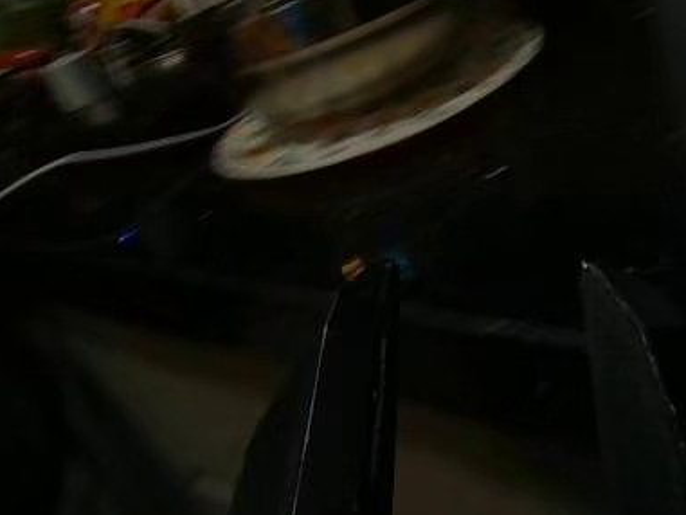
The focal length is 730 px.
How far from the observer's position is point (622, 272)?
3.92 inches

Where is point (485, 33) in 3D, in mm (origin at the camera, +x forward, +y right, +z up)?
(398, 81, 127)

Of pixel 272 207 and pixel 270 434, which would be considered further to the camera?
pixel 272 207

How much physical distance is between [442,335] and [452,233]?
4.4 cm

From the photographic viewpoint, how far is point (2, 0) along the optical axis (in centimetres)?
113.0

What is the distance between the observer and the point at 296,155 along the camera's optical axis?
0.367 meters

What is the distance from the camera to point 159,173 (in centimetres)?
46.1

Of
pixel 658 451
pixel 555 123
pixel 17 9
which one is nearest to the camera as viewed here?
pixel 658 451

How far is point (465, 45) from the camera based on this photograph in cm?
38.3

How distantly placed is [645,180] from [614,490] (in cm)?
16.3

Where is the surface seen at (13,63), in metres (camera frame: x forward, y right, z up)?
(1.166, -0.502, 0.301)

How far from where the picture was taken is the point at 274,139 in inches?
15.70

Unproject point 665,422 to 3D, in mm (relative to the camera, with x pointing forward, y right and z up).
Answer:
(73, 33, -17)

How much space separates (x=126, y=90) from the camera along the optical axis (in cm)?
55.9

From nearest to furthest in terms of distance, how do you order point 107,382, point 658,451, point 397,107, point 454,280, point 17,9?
point 658,451
point 454,280
point 397,107
point 107,382
point 17,9

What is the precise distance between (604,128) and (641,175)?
48 mm

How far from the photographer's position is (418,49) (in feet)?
1.187

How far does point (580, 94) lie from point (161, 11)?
682 mm

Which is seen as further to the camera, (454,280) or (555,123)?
(555,123)

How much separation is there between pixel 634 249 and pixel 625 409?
0.124m

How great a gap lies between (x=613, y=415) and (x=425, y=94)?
0.970 feet

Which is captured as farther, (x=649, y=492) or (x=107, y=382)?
(x=107, y=382)

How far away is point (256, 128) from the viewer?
0.431 m
